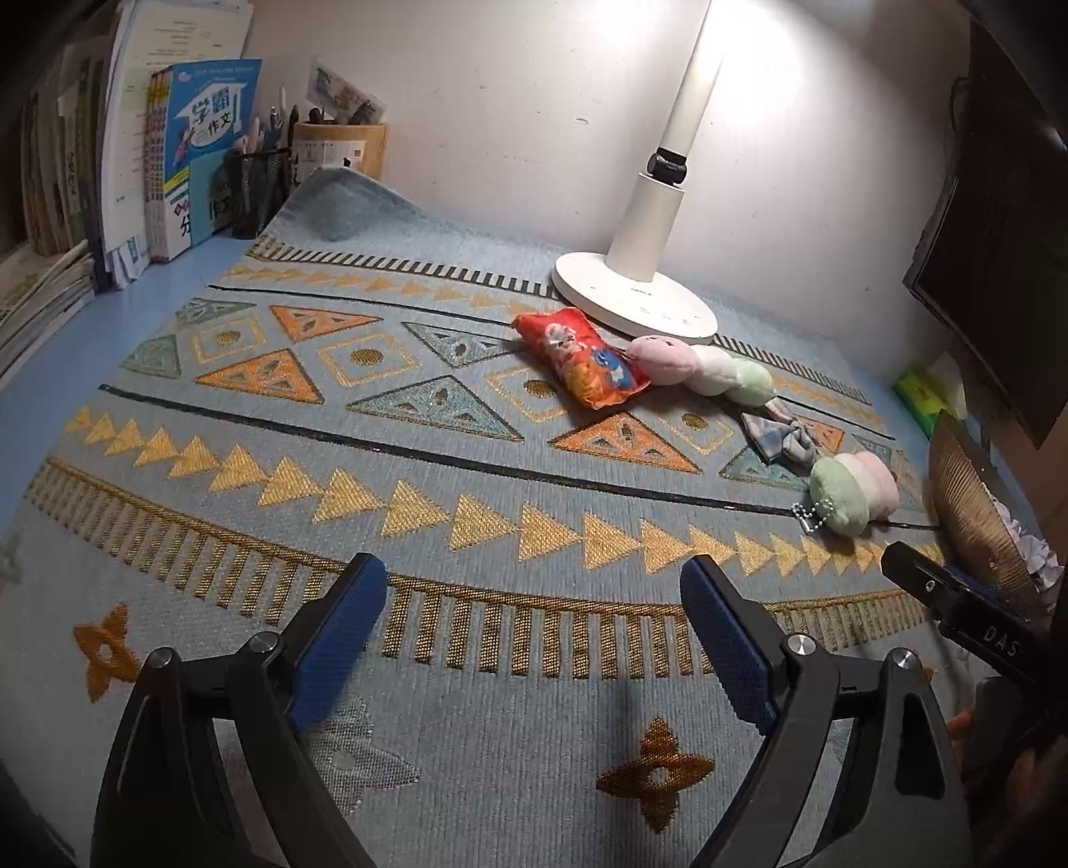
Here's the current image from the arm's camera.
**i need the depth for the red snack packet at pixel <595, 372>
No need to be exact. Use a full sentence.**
Measured from the camera, the red snack packet at pixel <595, 372> is 0.21 meters away.

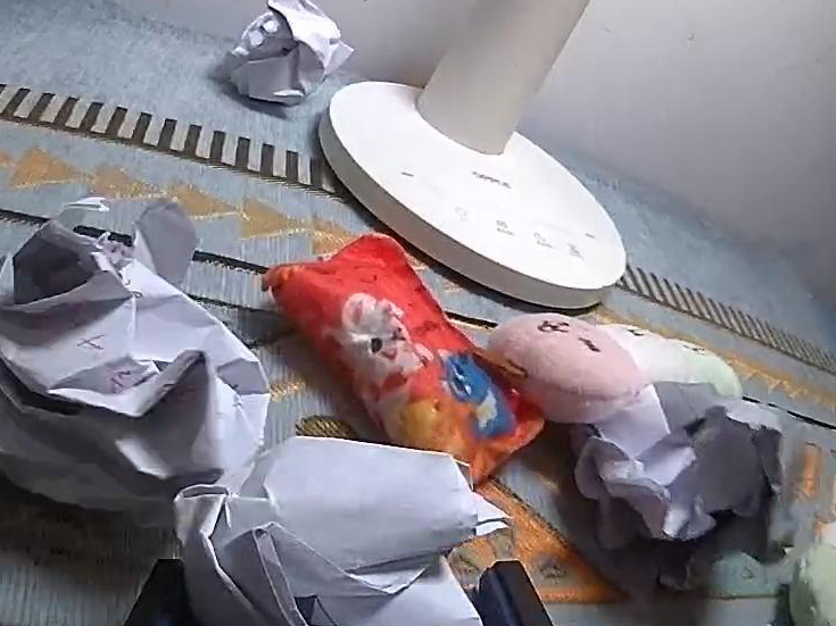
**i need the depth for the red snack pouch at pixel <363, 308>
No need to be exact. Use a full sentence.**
Measured from the camera, the red snack pouch at pixel <363, 308> is 0.18 meters away.

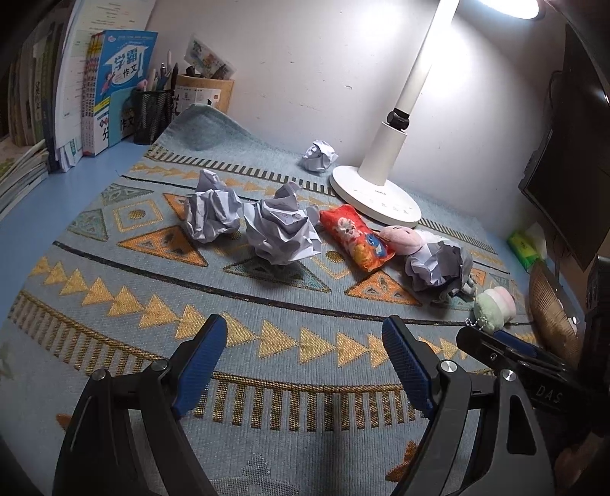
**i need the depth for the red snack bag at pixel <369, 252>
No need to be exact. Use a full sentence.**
Measured from the camera, the red snack bag at pixel <369, 252> is 0.20 meters away.

